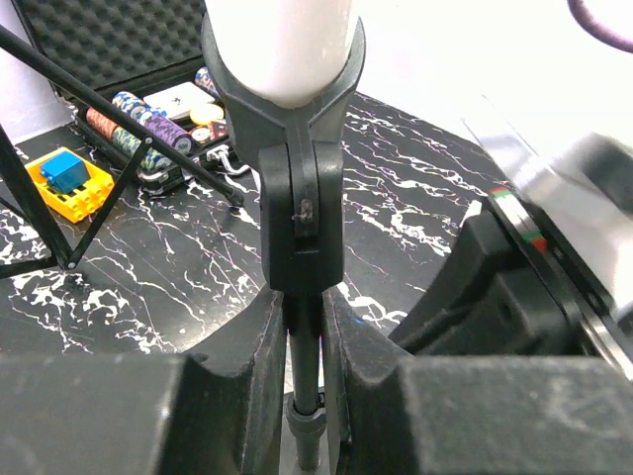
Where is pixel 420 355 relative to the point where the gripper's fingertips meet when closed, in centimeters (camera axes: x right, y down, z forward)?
(5.3, 3.4, 2.7)

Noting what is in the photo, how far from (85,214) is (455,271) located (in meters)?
0.456

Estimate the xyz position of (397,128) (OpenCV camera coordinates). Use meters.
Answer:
(0.150, -0.193, 0.662)

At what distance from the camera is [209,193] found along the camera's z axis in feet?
1.694

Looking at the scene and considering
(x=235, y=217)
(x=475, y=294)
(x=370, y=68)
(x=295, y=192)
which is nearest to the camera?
(x=295, y=192)

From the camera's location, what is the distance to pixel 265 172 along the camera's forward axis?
0.296ft

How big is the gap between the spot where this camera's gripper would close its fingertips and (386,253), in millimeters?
334

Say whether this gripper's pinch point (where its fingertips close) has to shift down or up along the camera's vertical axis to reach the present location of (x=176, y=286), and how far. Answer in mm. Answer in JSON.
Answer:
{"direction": "down", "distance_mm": 31}

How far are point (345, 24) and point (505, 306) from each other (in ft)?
0.335

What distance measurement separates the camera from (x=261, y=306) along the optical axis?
4.35 inches

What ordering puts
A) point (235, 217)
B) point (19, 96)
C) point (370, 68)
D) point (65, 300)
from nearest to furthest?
1. point (65, 300)
2. point (235, 217)
3. point (19, 96)
4. point (370, 68)

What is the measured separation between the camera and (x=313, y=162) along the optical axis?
0.293 feet

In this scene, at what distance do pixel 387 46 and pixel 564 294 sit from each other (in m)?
0.664

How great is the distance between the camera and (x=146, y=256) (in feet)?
1.438

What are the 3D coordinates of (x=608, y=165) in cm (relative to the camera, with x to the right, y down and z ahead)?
(6.4, -1.6, 8.2)

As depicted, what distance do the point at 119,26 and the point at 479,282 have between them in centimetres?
63.9

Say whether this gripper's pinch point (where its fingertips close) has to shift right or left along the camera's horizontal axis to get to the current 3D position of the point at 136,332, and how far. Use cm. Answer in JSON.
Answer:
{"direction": "left", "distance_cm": 16.6}

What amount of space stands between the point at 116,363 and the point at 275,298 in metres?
0.083

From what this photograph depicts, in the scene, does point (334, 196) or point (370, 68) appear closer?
point (334, 196)

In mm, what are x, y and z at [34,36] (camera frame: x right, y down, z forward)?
(-357, -265, 497)

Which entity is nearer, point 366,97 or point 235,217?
point 235,217

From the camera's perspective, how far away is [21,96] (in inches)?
21.02

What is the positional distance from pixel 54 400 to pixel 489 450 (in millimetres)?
35

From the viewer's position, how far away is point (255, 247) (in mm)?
459

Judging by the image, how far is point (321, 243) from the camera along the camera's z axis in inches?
3.84

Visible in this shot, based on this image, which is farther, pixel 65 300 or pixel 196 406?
pixel 65 300

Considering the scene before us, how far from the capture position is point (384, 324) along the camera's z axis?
0.405 metres
